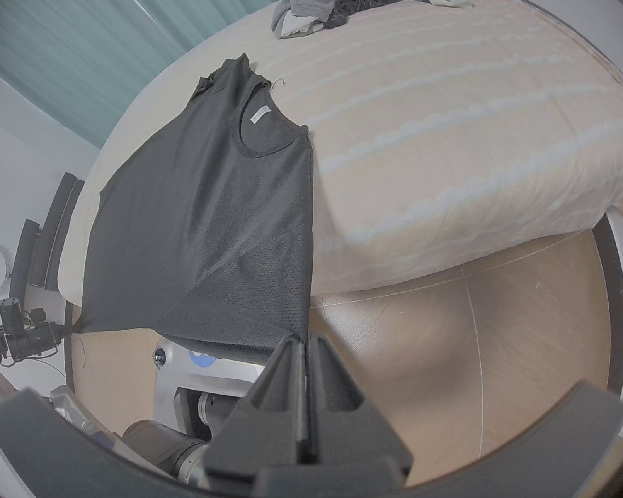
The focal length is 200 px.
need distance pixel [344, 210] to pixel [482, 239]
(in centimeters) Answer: 15.6 centimeters.
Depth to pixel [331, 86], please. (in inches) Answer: 8.5 inches.
